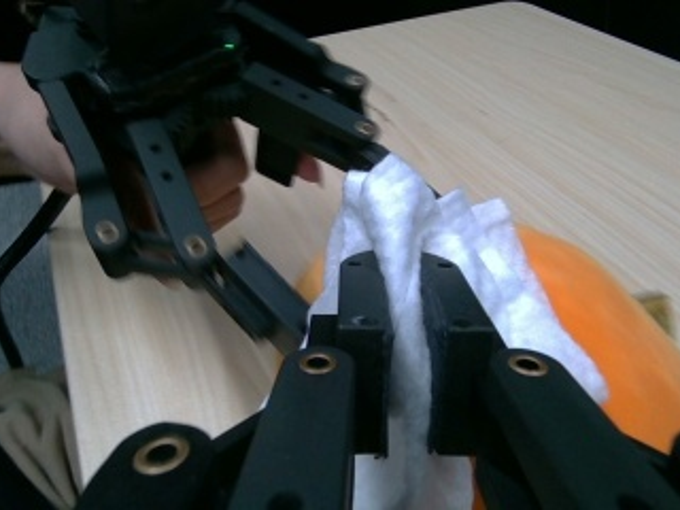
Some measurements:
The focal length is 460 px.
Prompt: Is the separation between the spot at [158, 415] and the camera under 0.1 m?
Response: nope

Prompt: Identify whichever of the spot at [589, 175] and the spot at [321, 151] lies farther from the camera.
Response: Farther: the spot at [589, 175]

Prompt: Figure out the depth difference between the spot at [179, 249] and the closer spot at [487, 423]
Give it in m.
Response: It's 0.056 m farther away.

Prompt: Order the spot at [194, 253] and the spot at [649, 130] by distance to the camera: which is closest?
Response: The spot at [194, 253], I think.

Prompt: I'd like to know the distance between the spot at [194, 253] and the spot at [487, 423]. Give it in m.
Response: Somewhere around 0.088 m.

